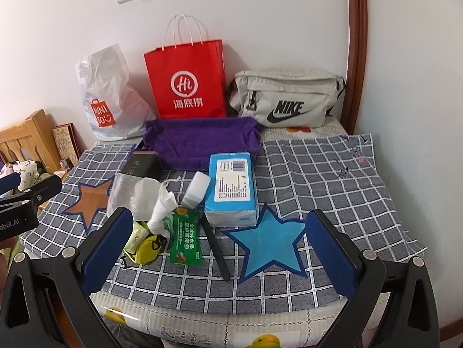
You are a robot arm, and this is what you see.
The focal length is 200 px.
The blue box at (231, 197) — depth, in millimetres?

358 mm.

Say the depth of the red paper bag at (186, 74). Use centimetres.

58.0 cm.

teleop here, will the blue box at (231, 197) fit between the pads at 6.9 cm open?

No.

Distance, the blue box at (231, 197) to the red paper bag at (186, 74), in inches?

15.8 in.

